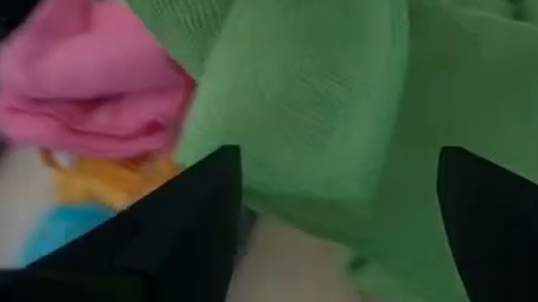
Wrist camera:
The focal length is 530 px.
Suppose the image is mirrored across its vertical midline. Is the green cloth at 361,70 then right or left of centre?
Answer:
Left.
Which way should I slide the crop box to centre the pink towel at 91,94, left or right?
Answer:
Left.
